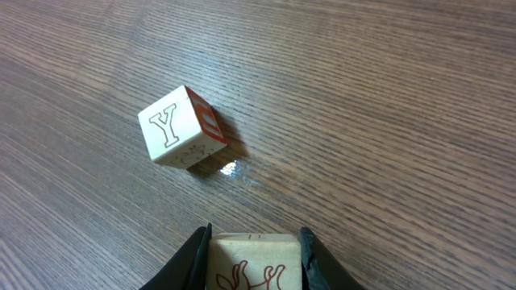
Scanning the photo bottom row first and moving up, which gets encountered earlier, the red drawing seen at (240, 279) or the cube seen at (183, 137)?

the red drawing

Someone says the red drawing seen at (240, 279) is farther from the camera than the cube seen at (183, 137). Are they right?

no

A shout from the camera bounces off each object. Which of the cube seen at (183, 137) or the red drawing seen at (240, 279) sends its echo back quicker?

the red drawing

